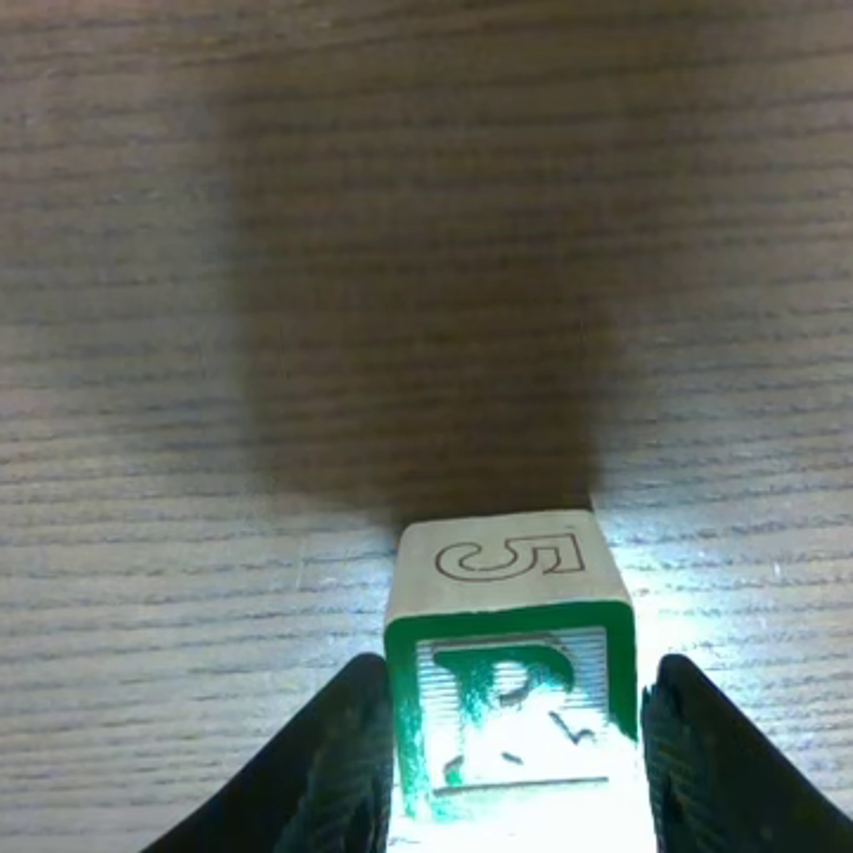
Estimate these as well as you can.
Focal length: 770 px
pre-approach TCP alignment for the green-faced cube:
Right 1mm, up 15mm
